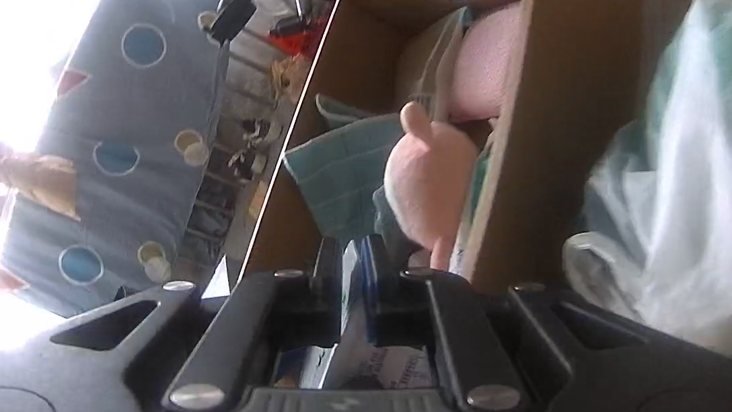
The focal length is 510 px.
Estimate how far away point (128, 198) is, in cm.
227.1
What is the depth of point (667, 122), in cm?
17.5
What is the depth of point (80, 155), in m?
2.166
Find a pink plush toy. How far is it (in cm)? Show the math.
Position in the image: (430, 166)
Edge pixels: (384, 175), (466, 196)
Span in the image = sqrt((466 - 384)^2 + (196 - 175)^2) = 85 px
Actual span ≈ 6.0 cm
Depth = focal length * actual span / span in the image = 510 * 6.0 / 85 = 36.0 cm
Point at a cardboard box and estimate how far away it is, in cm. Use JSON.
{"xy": [572, 87], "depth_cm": 27.1}
